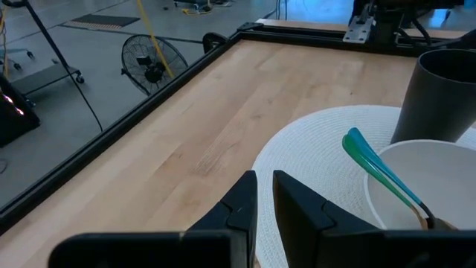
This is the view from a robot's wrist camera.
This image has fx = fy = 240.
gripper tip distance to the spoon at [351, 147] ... 150 mm
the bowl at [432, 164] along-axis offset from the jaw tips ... 129 mm
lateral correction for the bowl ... right by 191 mm
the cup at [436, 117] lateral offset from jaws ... right by 196 mm
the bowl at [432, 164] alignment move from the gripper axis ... right by 191 mm, then down by 57 mm
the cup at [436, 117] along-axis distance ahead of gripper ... 147 mm
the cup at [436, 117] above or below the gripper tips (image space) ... above
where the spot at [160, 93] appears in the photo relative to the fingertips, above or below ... above
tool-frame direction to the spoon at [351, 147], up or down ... down
